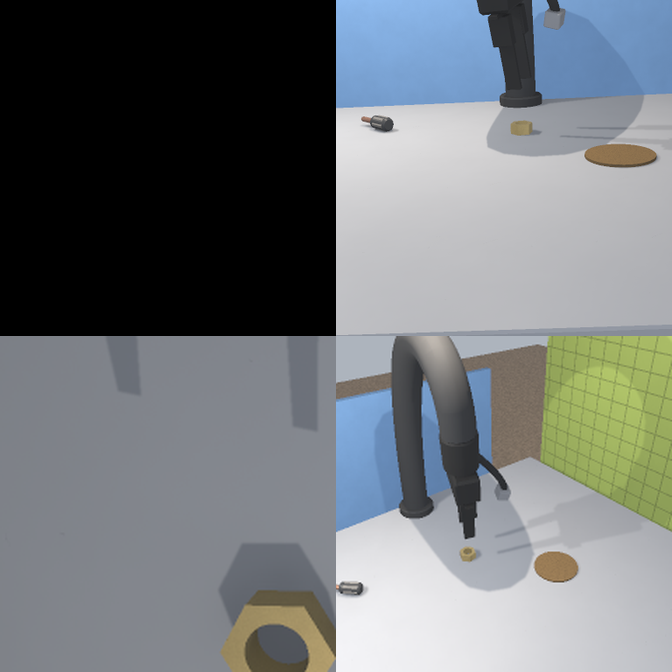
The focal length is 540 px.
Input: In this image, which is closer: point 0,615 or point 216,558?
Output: point 216,558
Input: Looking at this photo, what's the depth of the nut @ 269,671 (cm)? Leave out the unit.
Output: 17.2
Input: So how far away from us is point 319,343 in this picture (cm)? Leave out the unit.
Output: 16.2
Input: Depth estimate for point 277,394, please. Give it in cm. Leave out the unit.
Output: 16.9
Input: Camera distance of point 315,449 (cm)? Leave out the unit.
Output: 16.6
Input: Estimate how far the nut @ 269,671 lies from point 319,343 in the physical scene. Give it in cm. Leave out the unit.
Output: 10.4
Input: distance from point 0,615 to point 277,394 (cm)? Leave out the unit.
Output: 13.7
